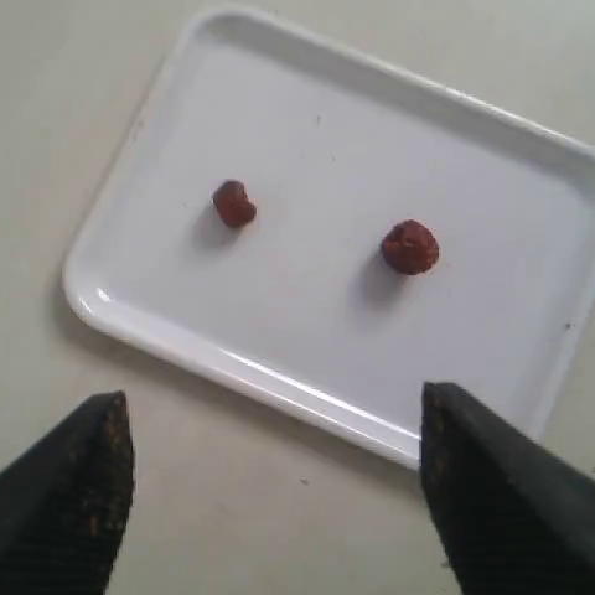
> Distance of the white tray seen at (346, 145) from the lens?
approx. 13 inches
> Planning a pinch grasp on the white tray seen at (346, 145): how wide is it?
approx. 10 inches
